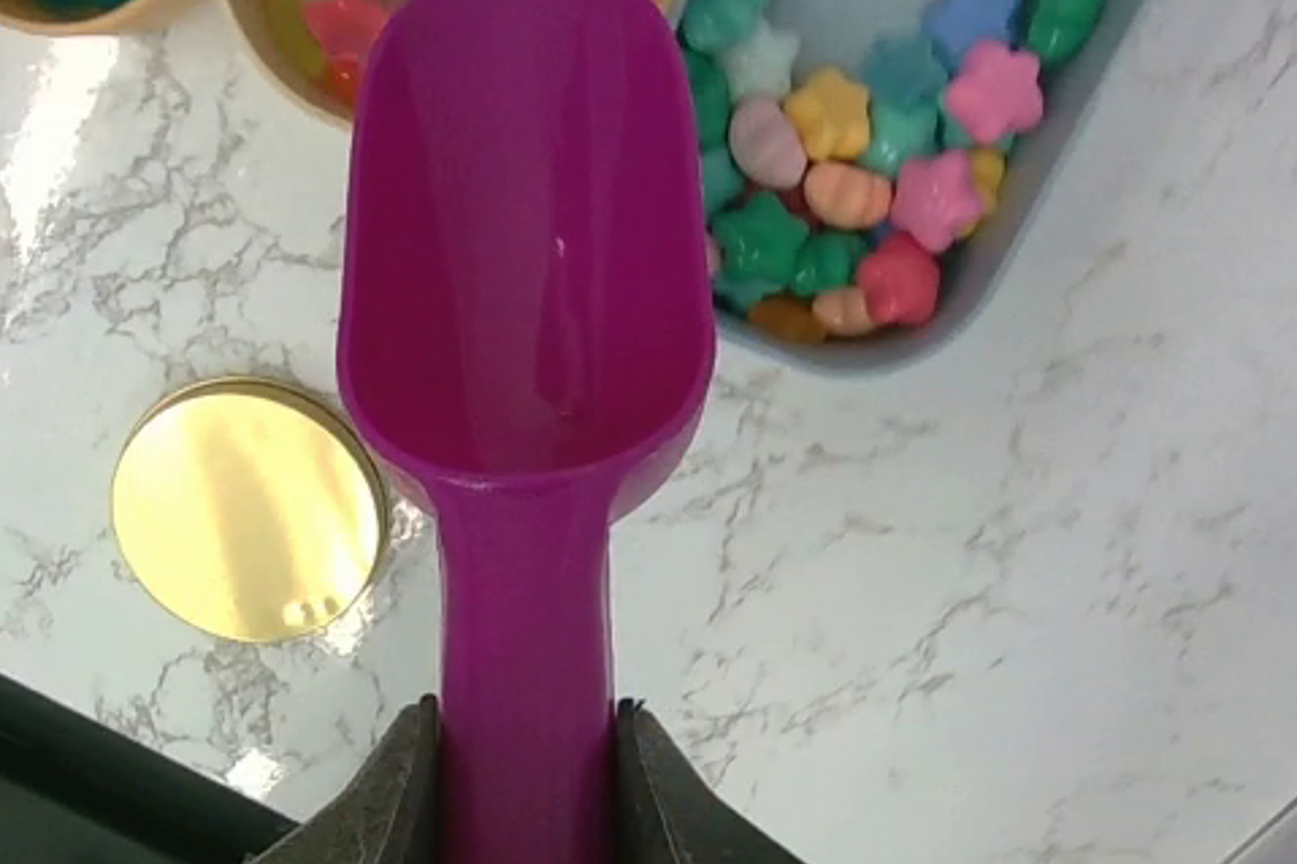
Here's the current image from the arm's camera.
How much jaw opening does the gold lid require in inches?
Approx. 3.2 inches
Estimate depth: the purple plastic scoop. In inches, please.
Approx. 4.7 inches
How far off is the gold lid from whoever took this picture in inches?
Approx. 12.6 inches
